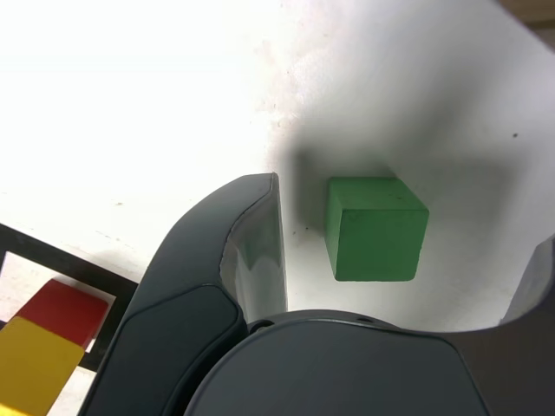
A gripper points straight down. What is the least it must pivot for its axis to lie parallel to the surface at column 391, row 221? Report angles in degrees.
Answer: 87
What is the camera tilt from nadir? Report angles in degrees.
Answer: 26
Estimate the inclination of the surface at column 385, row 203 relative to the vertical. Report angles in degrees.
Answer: 1
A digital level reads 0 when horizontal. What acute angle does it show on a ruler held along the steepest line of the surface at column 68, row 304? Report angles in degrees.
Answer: 88
